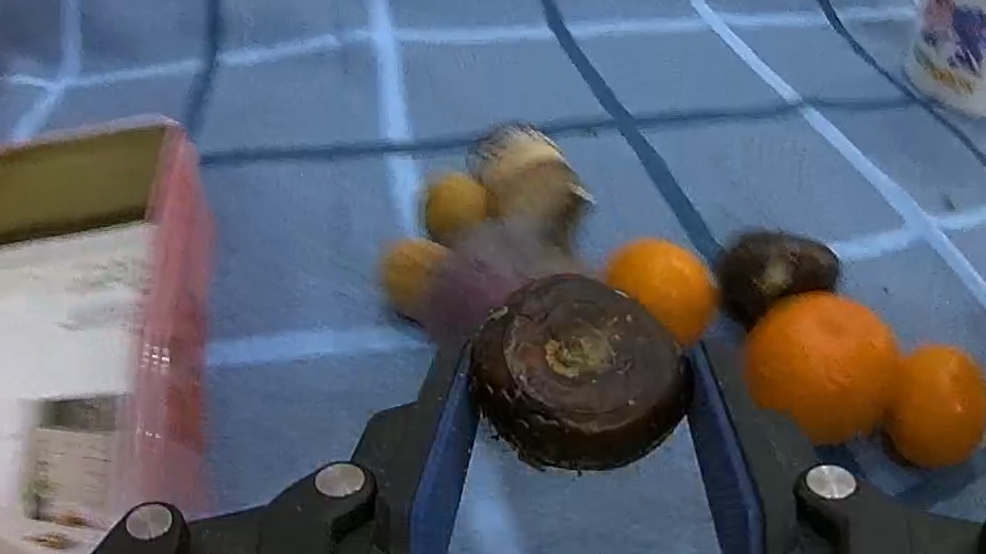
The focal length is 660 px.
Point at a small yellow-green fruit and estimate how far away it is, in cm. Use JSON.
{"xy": [455, 200], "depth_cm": 22.6}
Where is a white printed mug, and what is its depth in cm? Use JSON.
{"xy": [983, 9], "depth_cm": 33.8}
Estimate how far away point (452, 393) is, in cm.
9.8
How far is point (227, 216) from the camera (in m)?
0.233
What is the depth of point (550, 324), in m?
0.111
